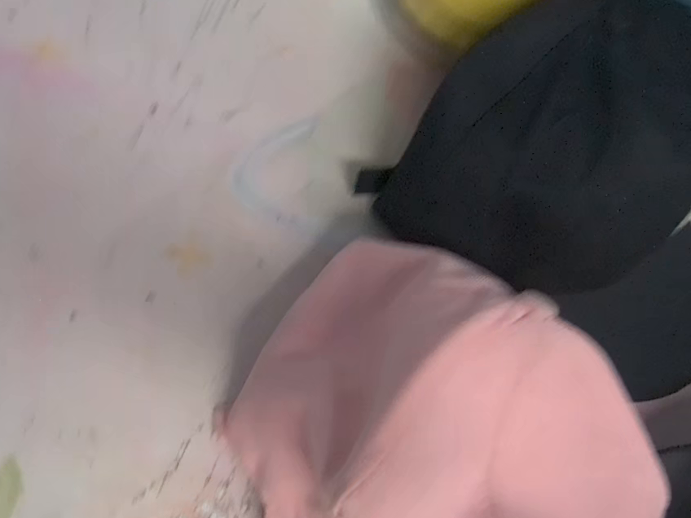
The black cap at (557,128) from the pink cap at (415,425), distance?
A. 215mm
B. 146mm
B

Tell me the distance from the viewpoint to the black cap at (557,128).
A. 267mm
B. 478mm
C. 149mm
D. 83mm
A

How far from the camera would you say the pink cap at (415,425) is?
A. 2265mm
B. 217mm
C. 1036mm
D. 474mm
B

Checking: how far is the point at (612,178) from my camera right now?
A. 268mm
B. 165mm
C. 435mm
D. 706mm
A

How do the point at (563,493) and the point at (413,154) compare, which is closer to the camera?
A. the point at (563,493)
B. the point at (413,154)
A

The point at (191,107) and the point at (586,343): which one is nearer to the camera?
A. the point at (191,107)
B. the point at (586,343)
B

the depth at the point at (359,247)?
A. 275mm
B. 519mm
A

